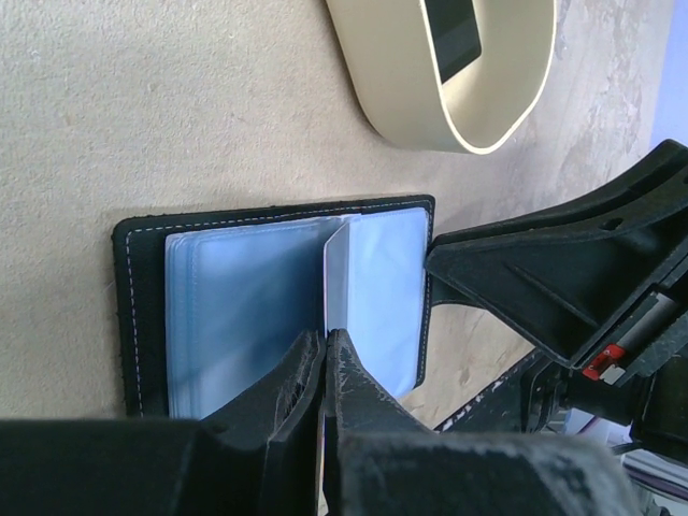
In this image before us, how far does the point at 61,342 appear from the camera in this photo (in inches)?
4.81

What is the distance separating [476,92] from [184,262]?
166 mm

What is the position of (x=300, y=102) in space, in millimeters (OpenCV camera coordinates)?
(-15, -55, 165)

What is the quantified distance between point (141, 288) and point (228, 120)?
0.190ft

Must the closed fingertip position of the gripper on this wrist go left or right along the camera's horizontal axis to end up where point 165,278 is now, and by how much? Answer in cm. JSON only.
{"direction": "left", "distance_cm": 4.6}

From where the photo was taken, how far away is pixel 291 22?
0.156m

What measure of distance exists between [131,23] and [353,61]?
0.244ft

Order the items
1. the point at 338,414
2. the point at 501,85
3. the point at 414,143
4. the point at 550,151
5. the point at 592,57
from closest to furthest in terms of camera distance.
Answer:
the point at 338,414 → the point at 414,143 → the point at 501,85 → the point at 550,151 → the point at 592,57

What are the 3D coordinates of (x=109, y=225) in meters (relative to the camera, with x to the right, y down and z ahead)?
(-0.064, -0.009, 0.126)

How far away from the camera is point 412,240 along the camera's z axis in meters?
0.216

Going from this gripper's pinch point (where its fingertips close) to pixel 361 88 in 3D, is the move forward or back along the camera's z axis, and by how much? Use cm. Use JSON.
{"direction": "forward", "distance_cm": 2.3}

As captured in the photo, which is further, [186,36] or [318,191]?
[318,191]

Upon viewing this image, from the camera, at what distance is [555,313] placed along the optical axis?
20.7 cm

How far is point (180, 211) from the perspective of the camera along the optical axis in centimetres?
14.0

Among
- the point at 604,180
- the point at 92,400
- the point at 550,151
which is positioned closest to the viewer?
the point at 92,400

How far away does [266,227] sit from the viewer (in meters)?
0.157

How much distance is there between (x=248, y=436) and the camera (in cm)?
6.8

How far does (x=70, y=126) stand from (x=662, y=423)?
0.426 metres

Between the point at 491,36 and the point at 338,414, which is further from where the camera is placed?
the point at 491,36

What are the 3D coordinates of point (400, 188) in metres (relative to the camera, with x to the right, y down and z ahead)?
(0.026, -0.032, 0.217)

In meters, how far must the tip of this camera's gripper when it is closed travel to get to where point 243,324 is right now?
0.030

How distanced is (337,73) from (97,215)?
0.100 metres

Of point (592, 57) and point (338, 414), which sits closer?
point (338, 414)

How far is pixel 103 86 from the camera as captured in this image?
11.9cm

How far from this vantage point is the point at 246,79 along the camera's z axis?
0.148 metres

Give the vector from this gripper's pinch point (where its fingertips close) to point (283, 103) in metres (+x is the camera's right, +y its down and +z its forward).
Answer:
(-0.015, -0.080, 0.012)

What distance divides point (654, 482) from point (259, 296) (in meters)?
0.623
